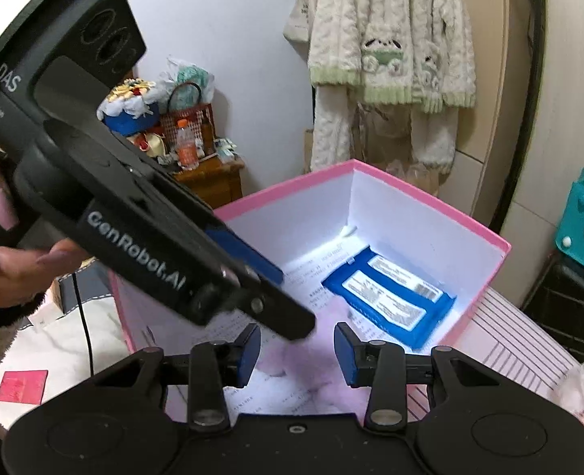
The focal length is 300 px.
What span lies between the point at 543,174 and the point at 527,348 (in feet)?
2.362

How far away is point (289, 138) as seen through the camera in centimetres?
144.3

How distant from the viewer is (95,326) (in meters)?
0.554

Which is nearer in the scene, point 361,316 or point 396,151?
point 361,316

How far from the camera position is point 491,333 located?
0.875 ft

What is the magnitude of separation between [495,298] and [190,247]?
0.365 m

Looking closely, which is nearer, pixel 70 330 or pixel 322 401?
pixel 322 401

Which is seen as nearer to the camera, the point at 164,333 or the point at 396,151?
the point at 164,333

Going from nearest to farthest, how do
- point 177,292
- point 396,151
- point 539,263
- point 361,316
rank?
point 177,292, point 361,316, point 539,263, point 396,151

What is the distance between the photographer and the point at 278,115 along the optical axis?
4.439ft

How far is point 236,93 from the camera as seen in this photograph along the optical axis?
1.208 m

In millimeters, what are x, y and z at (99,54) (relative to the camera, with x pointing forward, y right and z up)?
(101, -91, 89)

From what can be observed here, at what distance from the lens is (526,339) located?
253 mm

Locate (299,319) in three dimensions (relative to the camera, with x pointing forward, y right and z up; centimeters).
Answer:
(12.8, 0.3, -3.6)

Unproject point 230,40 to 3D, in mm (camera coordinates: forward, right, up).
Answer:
(1057, -258, 835)

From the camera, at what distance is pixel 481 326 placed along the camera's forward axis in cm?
27.7

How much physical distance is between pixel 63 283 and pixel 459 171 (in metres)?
1.413

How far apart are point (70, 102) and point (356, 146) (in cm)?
138.0

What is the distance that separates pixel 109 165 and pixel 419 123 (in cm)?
110.8

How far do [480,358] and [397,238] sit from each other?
0.164 meters

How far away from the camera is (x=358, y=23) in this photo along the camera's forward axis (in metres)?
0.623

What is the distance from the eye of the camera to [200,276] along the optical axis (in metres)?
0.082

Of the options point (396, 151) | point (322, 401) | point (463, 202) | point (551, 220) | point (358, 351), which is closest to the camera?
point (358, 351)
